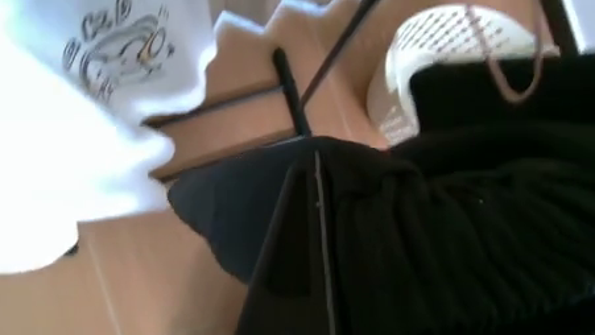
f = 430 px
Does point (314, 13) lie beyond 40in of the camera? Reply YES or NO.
YES
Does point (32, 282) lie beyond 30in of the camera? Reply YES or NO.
YES
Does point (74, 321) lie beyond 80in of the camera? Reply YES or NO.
NO
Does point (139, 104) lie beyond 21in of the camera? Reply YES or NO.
YES
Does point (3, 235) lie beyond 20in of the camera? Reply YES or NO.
NO
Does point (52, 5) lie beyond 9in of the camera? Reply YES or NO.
YES
